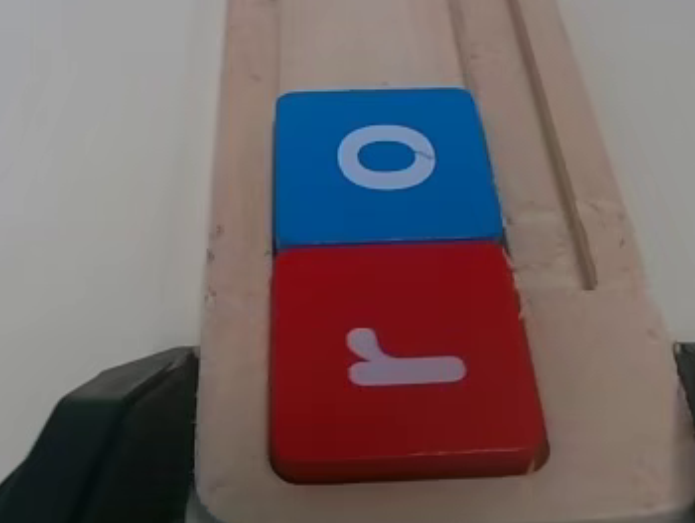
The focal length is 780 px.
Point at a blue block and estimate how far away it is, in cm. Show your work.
Pixel: (372, 166)
Opposite edges: (274, 170), (489, 164)
Apparent span = √((489 − 274)² + (170 − 164)²) = 215 px
Actual span ≈ 3.0 cm
Depth = focal length × actual span / apparent span = 780 × 3.0 / 215 = 10.9 cm
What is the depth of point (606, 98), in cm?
13.2
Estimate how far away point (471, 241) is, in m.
0.101
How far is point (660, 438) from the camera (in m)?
0.091
